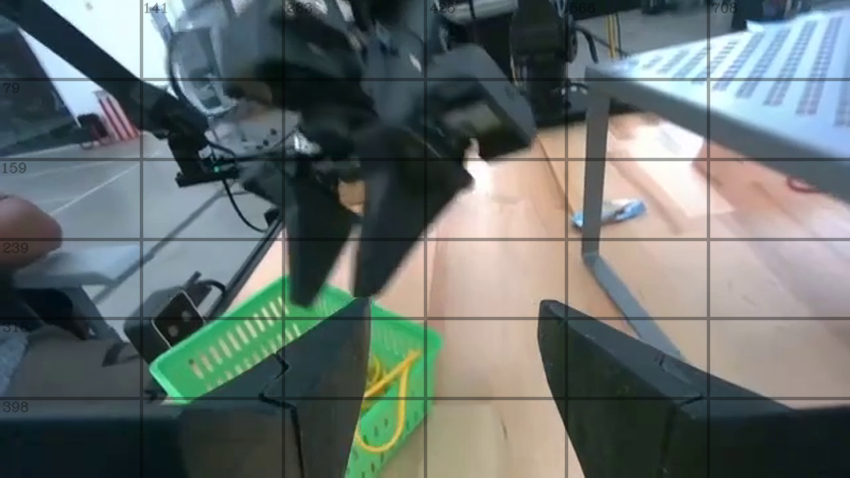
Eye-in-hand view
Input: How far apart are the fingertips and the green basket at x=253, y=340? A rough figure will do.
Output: 24 cm.
